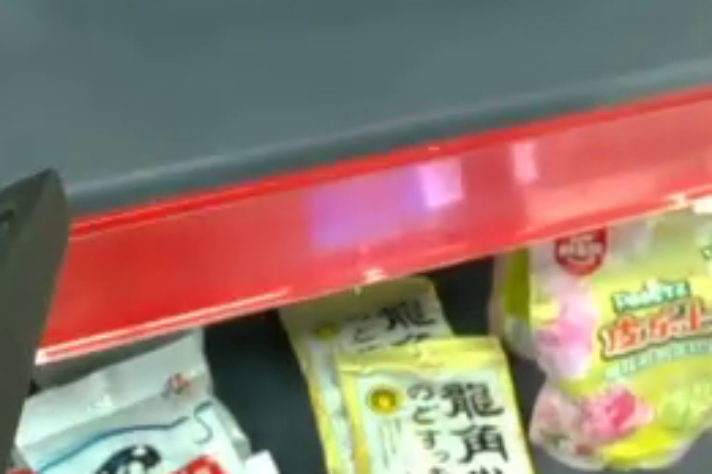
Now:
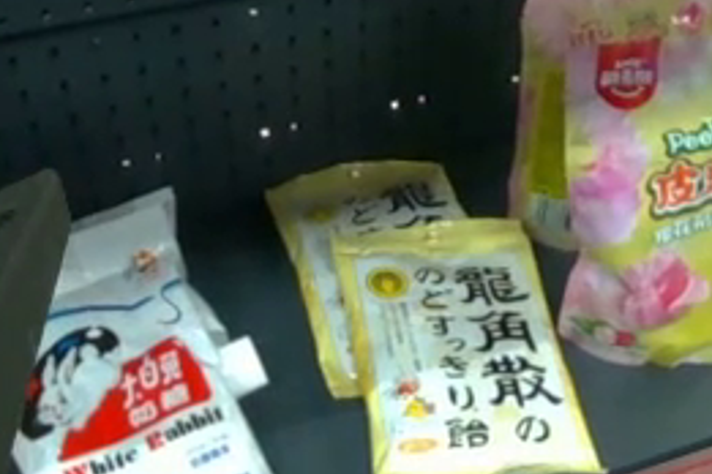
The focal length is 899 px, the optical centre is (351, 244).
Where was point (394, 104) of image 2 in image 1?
hidden
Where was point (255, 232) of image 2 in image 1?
[271, 348]
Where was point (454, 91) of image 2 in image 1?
hidden
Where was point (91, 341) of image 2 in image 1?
[137, 459]
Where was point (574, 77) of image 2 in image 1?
[537, 249]
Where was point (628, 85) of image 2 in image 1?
[582, 255]
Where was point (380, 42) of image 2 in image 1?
hidden
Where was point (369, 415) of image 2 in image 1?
out of view
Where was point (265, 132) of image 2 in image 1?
hidden
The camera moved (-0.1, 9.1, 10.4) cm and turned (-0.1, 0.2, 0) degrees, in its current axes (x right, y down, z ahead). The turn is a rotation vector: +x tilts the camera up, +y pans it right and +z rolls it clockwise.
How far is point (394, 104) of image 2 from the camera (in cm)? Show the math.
Same point in image 1: hidden, so can't triangulate
Depth ≈ 65.3 cm
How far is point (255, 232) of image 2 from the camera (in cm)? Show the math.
Same point in image 1: (271, 348)
Lens distortion: small
With the camera's turn undone = (271, 348) rotated by (0.1, -0.2, 0) degrees = (268, 346)
Shift in y = 346 − 232 = 114 px
Pixels from centre = 346 − 244 = 102 px
Depth = (focal length × move down − pixels from centre × move ahead) ÷ shift = (899 × 9.1 − 102 × 10.4) ÷ 114 = (8180.9 − 1060.8) ÷ 114 = 7120.1 ÷ 114 = 62.5 cm
